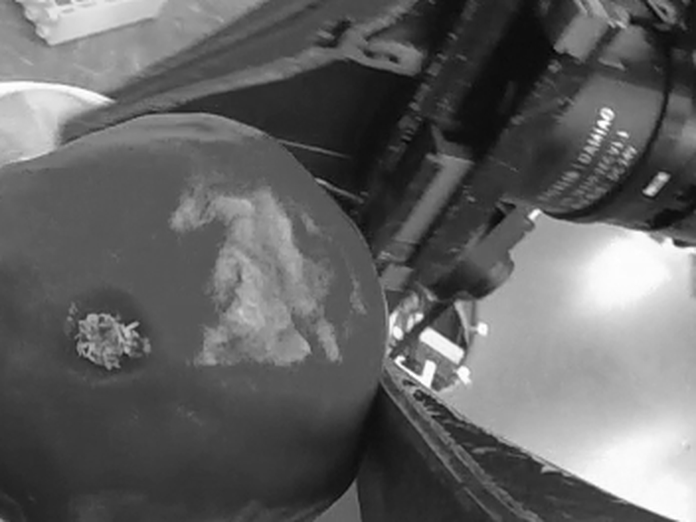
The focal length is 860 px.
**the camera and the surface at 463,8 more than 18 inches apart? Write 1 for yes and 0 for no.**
0

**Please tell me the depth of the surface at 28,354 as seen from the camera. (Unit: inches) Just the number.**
4.0

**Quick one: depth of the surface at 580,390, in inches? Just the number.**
27.1

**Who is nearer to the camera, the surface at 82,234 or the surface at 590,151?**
surface at 82,234

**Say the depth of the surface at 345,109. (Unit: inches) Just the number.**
8.5

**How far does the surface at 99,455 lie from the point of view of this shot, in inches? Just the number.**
4.1

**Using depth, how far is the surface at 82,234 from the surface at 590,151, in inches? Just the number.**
5.7

